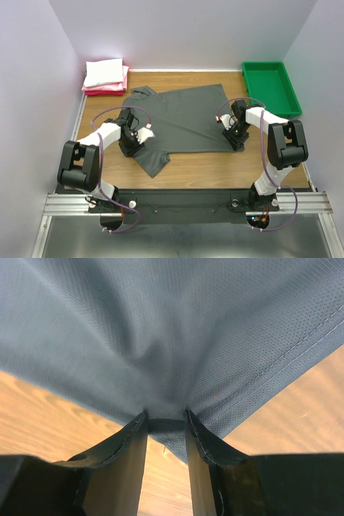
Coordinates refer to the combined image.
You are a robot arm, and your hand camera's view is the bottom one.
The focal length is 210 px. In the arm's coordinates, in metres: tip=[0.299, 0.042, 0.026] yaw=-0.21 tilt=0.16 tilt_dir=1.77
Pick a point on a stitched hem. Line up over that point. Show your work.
Stitched hem: at (286, 366)
Going straight down, the gripper lands at: (165, 413)
Error right in the picture ≈ 0.068 m
Error up in the picture ≈ 0.045 m
Picture right, in the arm's axes = (cos(yaw), sin(yaw)) = (cos(-0.21), sin(-0.21)) = (0.978, -0.208)
Picture up, in the arm's axes = (-sin(yaw), cos(yaw)) = (0.208, 0.978)
Move = error right × picture right + error up × picture up = 0.068 × (0.978, -0.208) + 0.045 × (0.208, 0.978) = (0.076, 0.030) m
New position = tip + move = (0.299, 0.042) + (0.076, 0.030) = (0.375, 0.072) m
Distance to move = √(0.076² + 0.030²) = 0.082 m
Lined up already (within 0.02 m)? 0.082 ≥ 0.02, so no
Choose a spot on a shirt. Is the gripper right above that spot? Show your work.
Shirt: at (162, 328)
Going straight down, the gripper lands at: (165, 413)
Error right in the picture ≈ 0.001 m
Error up in the picture ≈ 0.064 m
Picture right, in the arm's axes = (cos(yaw), sin(yaw)) = (cos(-0.21), sin(-0.21)) = (0.978, -0.208)
Picture up, in the arm's axes = (-sin(yaw), cos(yaw)) = (0.208, 0.978)
Move = error right × picture right + error up × picture up = 0.001 × (0.978, -0.208) + 0.064 × (0.208, 0.978) = (0.014, 0.062) m
New position = tip + move = (0.299, 0.042) + (0.014, 0.062) = (0.313, 0.104) m
Distance to move = √(0.014² + 0.062²) = 0.064 m
Lined up (within 0.02 m)? 0.064 ≥ 0.02, so no
